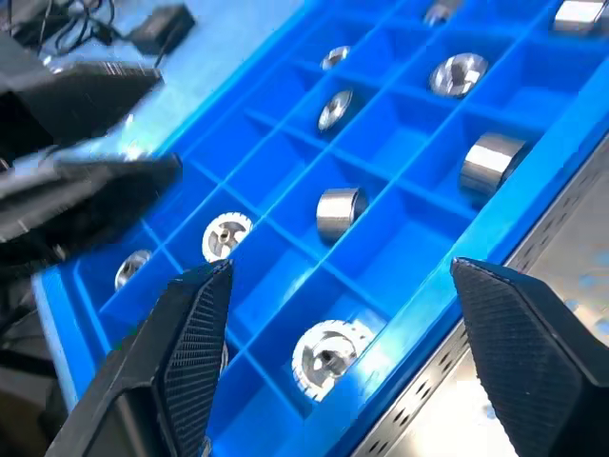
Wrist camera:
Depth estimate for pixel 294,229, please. around 23.4 cm
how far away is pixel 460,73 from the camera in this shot around 22.8 cm
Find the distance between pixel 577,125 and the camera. around 15.2 cm
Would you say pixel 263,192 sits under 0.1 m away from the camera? no
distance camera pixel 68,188 around 10.0 cm
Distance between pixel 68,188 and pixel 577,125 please around 18.5 cm
